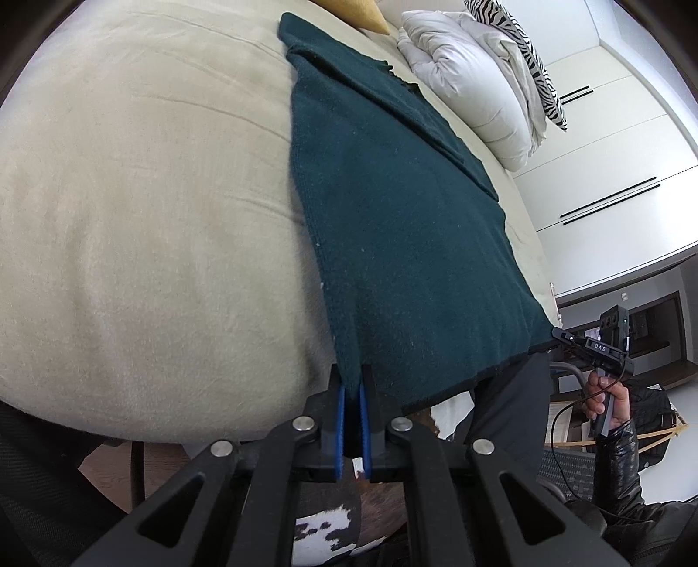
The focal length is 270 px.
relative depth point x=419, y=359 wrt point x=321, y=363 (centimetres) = 4.3
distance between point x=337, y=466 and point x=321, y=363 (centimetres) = 5.6
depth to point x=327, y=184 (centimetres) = 14.3
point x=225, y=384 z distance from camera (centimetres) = 8.5
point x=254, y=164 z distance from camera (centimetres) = 11.3
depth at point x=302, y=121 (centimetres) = 14.5
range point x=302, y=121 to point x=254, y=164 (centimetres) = 6.3
